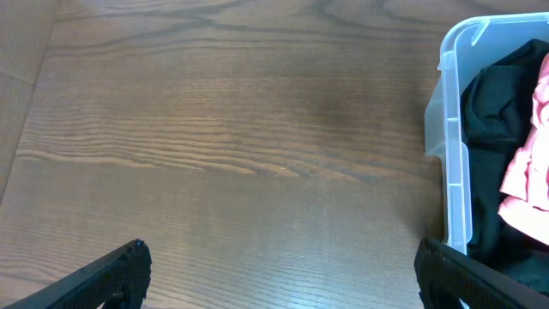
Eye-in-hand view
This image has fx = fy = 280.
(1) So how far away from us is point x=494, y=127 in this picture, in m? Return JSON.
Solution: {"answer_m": 0.254}
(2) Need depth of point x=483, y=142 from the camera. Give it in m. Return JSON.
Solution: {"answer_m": 0.263}
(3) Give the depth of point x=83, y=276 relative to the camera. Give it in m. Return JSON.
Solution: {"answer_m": 0.067}
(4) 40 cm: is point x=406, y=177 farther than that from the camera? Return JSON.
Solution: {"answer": false}
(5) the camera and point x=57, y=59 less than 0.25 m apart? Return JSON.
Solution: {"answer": false}
